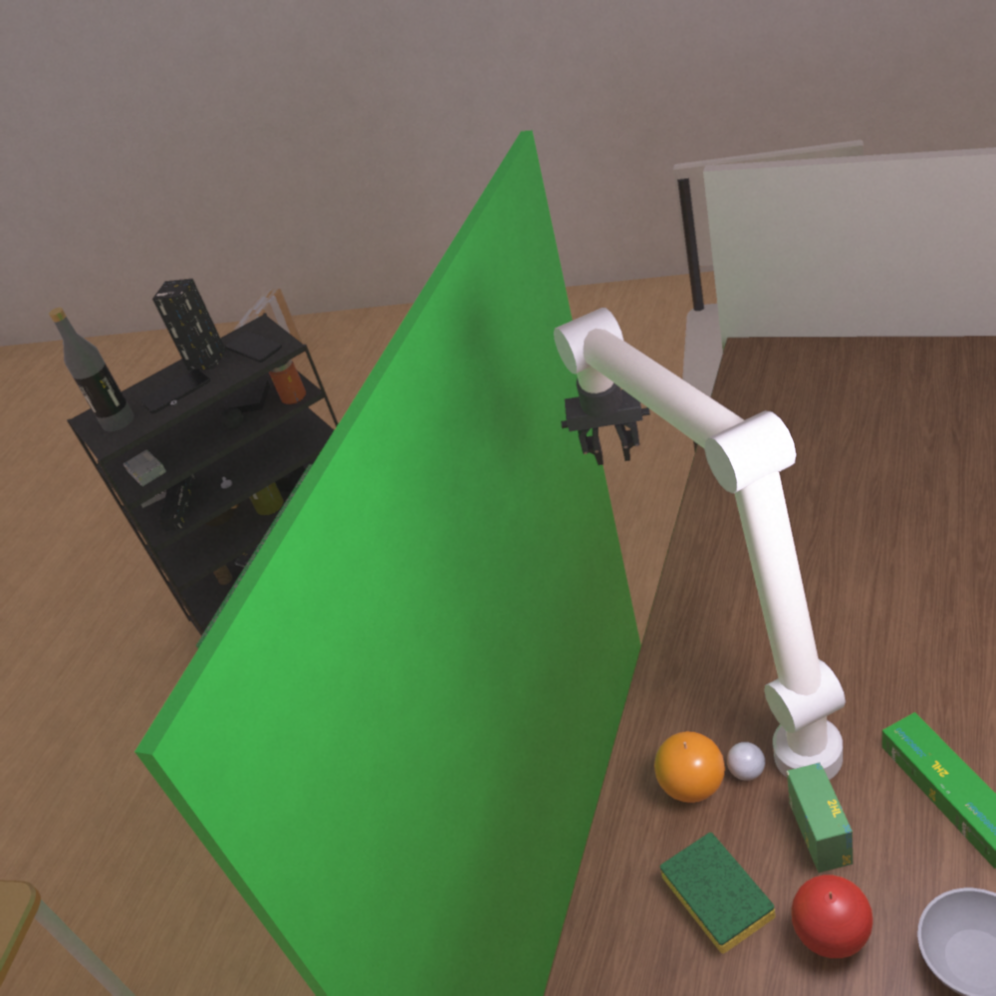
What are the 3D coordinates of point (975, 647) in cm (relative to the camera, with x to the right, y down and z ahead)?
(58.3, 18.3, 135.3)

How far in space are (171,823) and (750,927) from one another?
1775 millimetres

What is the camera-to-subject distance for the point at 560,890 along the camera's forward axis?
7.023 ft

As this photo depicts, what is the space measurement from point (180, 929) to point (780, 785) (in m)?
1.583

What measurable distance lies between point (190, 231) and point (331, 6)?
1.030m

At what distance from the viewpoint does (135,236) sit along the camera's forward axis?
406.8cm

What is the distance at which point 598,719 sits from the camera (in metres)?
2.328

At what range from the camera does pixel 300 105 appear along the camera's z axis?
3608 millimetres

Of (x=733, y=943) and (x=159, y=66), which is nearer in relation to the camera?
(x=733, y=943)

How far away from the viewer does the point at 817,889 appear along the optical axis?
1.101 metres

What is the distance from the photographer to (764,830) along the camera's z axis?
48.72 inches

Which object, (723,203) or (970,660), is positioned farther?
(723,203)

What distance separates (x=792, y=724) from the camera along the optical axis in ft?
3.917

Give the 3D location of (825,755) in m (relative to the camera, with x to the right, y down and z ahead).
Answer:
(0.369, 0.290, 1.250)

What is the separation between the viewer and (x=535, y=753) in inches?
77.34

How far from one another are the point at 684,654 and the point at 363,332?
277.3 cm

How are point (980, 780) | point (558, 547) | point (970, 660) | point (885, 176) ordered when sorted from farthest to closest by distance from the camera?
point (558, 547)
point (885, 176)
point (970, 660)
point (980, 780)

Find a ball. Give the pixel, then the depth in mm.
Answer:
(745, 761), 1262 mm
